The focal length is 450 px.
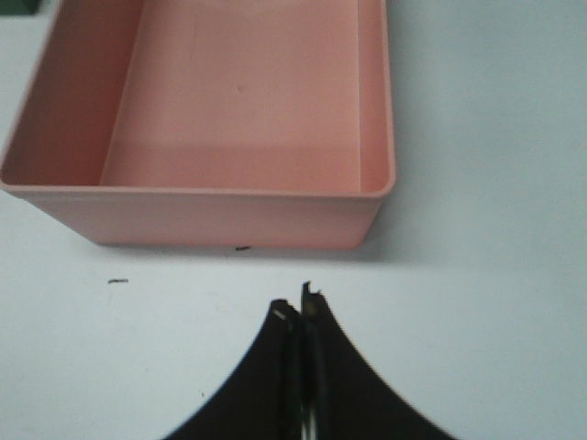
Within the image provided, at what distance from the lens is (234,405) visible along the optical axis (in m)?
0.070

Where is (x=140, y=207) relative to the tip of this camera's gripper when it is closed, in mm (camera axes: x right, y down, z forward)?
(-97, -33, 169)

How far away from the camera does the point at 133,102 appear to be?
0.422 m

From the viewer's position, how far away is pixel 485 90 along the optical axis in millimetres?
415

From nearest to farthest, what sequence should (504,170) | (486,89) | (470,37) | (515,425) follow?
(515,425)
(504,170)
(486,89)
(470,37)

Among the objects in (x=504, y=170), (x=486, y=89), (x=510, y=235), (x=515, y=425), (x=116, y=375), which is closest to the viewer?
(x=515, y=425)

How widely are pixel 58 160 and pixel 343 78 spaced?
254 mm

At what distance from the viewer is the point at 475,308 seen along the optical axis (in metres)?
0.328

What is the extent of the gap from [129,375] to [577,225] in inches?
13.84

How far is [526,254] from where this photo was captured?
0.344 meters

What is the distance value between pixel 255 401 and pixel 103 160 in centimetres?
36.3

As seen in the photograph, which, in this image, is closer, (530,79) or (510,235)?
(510,235)

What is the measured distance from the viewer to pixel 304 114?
409 mm

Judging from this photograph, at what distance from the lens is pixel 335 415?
67 millimetres

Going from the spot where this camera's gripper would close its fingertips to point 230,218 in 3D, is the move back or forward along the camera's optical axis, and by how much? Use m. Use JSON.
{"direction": "forward", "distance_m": 0.180}

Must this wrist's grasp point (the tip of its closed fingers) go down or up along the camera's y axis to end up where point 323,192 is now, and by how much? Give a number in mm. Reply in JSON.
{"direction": "up", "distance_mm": 41}

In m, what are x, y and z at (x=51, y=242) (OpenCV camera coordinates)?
(-0.191, 0.027, 0.365)

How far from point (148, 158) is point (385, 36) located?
0.720ft

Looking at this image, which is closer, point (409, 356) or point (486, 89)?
point (409, 356)

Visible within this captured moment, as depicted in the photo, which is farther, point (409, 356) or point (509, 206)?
point (509, 206)

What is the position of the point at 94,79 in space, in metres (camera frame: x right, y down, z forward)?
(-0.162, -0.108, 0.377)

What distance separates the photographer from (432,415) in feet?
0.974

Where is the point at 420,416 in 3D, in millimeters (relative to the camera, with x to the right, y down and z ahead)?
(19, 30, 67)

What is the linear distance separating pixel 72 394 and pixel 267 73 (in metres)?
0.310

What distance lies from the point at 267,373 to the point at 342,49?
40.9cm

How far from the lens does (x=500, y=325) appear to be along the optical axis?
32.1 cm

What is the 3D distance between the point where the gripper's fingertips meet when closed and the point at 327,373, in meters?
0.038
